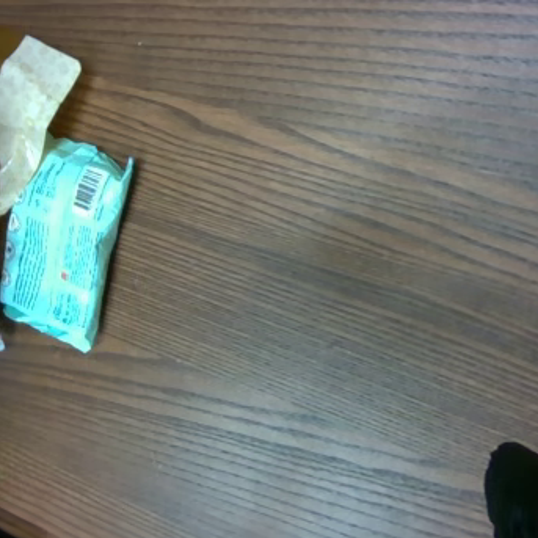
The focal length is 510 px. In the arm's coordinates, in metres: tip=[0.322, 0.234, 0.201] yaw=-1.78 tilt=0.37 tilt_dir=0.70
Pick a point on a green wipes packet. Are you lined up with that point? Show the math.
Green wipes packet: pixel (68, 206)
Going straight down, the gripper lands at: (350, 270)
Error right in the picture ≈ -0.168 m
Error up in the picture ≈ 0.034 m
Picture right, in the arm's axes = (cos(yaw), sin(yaw)) = (cos(-1.78), sin(-1.78)) = (-0.208, -0.978)
Picture up, in the arm's axes = (-sin(yaw), cos(yaw)) = (0.978, -0.208)
Move = error right × picture right + error up × picture up = -0.168 × (-0.208, -0.978) + 0.034 × (0.978, -0.208) = (0.068, 0.157) m
Goal = tip + move = (0.322, 0.234) + (0.068, 0.157) = (0.390, 0.391) m
Length of the move = √(0.068² + 0.157²) = 0.171 m
Lined up (within 0.02 m)? 0.171 ≥ 0.02, so no
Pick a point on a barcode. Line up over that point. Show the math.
Barcode: pixel (93, 179)
Going straight down, the gripper lands at: (350, 270)
Error right in the picture ≈ -0.151 m
Error up in the picture ≈ 0.050 m
Picture right, in the arm's axes = (cos(yaw), sin(yaw)) = (cos(-1.78), sin(-1.78)) = (-0.208, -0.978)
Picture up, in the arm's axes = (-sin(yaw), cos(yaw)) = (0.978, -0.208)
Move = error right × picture right + error up × picture up = -0.151 × (-0.208, -0.978) + 0.050 × (0.978, -0.208) = (0.080, 0.137) m
Goal = tip + move = (0.322, 0.234) + (0.080, 0.137) = (0.402, 0.371) m
Length of the move = √(0.080² + 0.137²) = 0.159 m
Lined up before the move (within 0.02 m)? 0.159 ≥ 0.02, so no
